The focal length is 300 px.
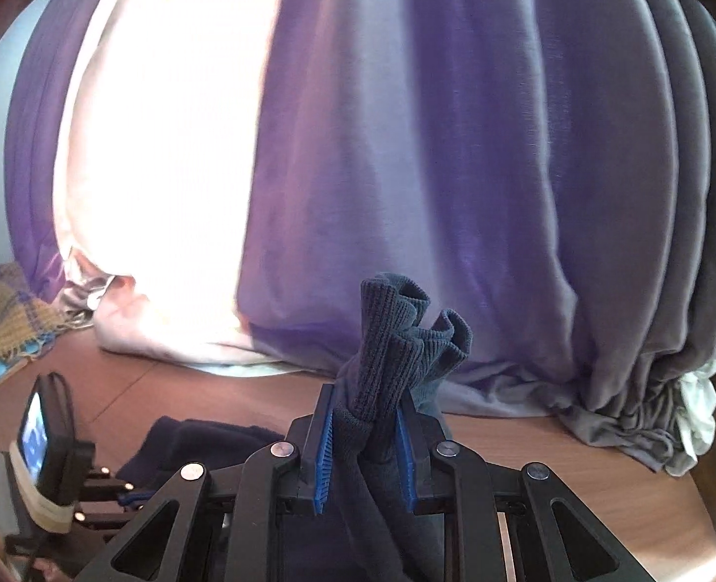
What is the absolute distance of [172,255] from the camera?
39.8 centimetres

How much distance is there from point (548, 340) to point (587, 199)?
182mm

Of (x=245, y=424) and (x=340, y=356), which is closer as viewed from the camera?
(x=245, y=424)

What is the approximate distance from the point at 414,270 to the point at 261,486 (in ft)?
0.917

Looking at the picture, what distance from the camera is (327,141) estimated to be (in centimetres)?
26.1

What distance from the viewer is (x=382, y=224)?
290mm

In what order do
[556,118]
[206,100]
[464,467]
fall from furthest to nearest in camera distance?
[206,100] → [556,118] → [464,467]

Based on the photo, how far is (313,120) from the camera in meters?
0.266

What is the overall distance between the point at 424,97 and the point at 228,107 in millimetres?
248

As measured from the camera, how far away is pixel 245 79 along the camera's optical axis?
308mm

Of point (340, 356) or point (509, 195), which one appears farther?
point (340, 356)

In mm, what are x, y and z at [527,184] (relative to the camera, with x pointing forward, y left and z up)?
(248, -163, 105)

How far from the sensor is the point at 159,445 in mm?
210

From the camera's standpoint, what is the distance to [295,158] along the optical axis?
30.7cm

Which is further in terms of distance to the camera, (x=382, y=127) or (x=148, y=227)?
(x=148, y=227)

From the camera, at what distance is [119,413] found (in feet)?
0.941

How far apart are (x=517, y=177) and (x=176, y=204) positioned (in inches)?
17.04

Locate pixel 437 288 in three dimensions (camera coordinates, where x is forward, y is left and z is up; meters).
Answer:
(0.340, -0.091, 0.003)

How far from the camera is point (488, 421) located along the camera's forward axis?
14.60 inches

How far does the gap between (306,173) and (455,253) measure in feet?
0.656

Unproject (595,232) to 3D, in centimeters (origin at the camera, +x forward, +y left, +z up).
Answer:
(25.0, -25.6, 6.8)

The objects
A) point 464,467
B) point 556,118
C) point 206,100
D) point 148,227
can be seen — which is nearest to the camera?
point 464,467

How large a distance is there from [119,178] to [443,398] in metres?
0.564
